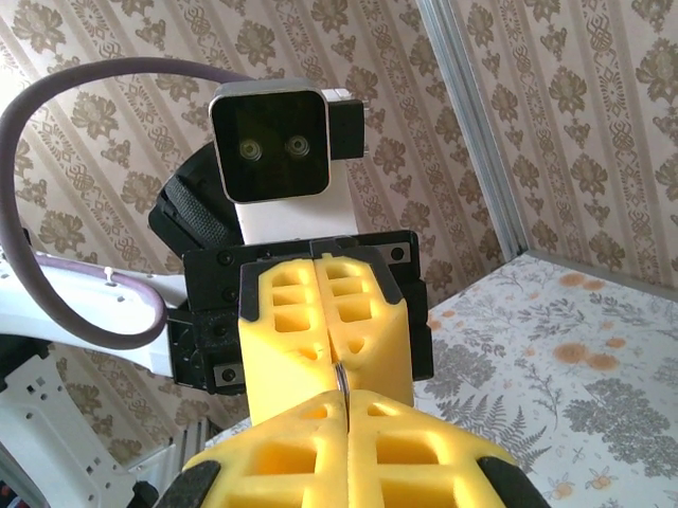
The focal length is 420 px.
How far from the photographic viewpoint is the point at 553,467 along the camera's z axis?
0.42 meters

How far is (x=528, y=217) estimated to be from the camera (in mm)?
838

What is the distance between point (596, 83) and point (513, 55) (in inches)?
6.15

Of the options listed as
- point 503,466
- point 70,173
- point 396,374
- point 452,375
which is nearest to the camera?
point 503,466

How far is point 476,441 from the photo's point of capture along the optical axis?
0.07 meters

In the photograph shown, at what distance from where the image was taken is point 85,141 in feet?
2.14

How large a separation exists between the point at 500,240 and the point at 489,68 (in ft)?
1.16

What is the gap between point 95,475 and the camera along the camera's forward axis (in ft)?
1.38

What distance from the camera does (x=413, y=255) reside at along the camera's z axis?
0.19 metres

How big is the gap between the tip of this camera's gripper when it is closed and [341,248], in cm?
8.1

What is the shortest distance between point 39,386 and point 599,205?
77.2 centimetres

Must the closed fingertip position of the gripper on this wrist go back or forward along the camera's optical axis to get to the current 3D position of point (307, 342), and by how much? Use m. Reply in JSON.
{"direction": "forward", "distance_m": 0.018}

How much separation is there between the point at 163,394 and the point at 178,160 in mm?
430

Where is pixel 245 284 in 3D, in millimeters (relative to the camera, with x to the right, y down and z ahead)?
(-33, 10, 140)

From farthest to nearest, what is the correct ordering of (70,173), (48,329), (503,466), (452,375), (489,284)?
(489,284), (70,173), (452,375), (48,329), (503,466)

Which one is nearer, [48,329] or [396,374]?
[396,374]

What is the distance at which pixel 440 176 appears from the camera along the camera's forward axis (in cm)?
83.1

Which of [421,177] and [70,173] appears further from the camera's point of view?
[421,177]

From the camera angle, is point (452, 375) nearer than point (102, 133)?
Yes

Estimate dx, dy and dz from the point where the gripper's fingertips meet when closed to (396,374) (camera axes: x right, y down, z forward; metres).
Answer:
(0.014, -0.002, 0.023)

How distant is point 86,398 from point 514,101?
91.7 cm

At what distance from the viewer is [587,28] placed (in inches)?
20.76

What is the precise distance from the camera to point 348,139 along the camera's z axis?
0.546ft

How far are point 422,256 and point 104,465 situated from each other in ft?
2.08

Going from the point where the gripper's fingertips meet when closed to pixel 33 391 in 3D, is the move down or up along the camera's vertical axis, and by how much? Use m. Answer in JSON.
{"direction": "down", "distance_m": 0.093}

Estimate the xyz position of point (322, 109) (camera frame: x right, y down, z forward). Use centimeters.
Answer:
(-0.7, -5.4, 15.6)

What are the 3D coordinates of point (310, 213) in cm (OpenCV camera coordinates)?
(-1.4, -1.8, 18.7)
